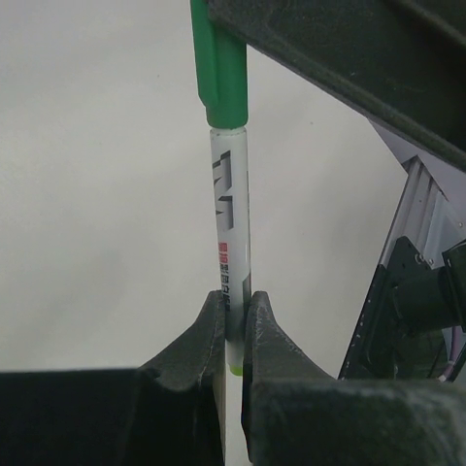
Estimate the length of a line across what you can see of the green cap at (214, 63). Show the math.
True size ≈ 1.2 cm
Endpoints: (196, 65), (245, 61)
Size in pixels = √((245 − 196)² + (65 − 61)²) = 49 px
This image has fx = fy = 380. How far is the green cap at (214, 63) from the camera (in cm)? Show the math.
Depth = focal length × true size / size in pixels = 380 × 1.2 / 49 = 9.3 cm
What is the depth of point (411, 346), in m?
0.414
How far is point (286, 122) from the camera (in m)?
0.425
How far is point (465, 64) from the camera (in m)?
0.090
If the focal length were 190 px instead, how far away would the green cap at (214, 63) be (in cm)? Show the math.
Depth = focal length × true size / size in pixels = 190 × 1.2 / 49 = 4.7 cm
